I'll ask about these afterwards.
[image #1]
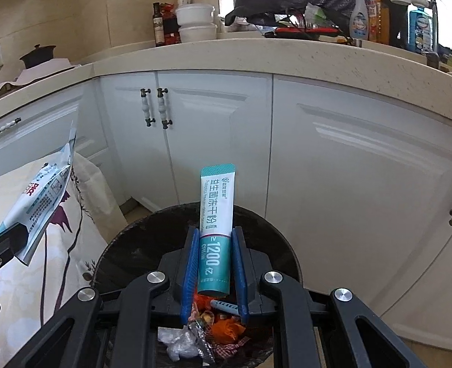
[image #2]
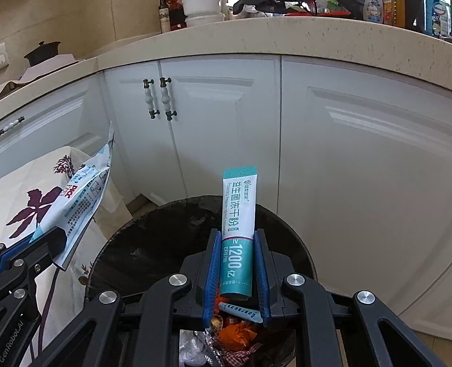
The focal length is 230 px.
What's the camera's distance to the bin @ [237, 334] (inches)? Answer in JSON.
{"result_in": 10.4}
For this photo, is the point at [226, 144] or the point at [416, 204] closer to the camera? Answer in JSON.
{"result": "point at [416, 204]"}
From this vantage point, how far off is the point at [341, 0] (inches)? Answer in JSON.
{"result_in": 21.2}
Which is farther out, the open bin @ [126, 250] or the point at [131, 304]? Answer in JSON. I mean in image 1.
{"result": "open bin @ [126, 250]"}
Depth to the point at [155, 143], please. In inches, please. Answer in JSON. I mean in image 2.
{"result_in": 28.6}
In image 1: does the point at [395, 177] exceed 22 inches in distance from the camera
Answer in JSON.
{"result": false}
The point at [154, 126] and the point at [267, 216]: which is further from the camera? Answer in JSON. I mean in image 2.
{"result": "point at [154, 126]"}
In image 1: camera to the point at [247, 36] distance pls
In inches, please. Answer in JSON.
{"result_in": 33.2}
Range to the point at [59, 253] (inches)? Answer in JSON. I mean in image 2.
{"result_in": 4.8}
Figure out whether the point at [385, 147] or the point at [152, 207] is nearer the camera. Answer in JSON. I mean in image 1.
{"result": "point at [385, 147]"}
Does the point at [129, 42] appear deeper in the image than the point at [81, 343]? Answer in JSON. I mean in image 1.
{"result": true}
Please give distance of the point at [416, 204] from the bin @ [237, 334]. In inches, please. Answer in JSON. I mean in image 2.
{"result_in": 13.8}
